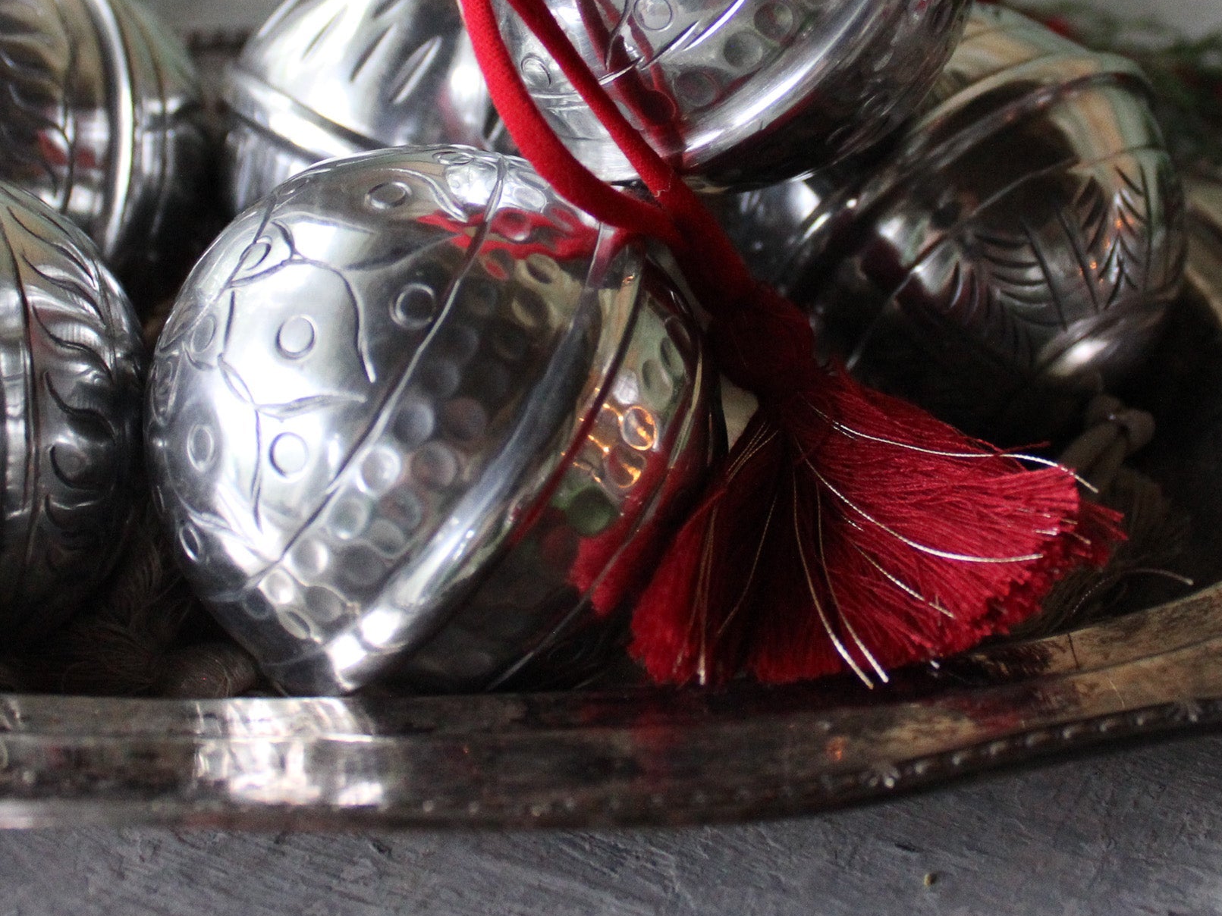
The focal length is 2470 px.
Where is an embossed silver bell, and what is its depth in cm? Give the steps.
Position in the image: (423, 421)
Edges: (171, 529), (689, 315)
Size in pixels = √((689 − 171)² + (529 − 315)²) = 560 px
Actual size ≈ 7.9 cm
Distance = focal length × actual size / size in pixels = 2470 × 7.9 / 560 = 34.8 cm
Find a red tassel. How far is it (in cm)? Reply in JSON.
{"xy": [815, 440], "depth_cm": 38.1}
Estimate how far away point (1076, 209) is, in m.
0.403
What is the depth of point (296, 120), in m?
0.418
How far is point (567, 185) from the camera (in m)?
0.363
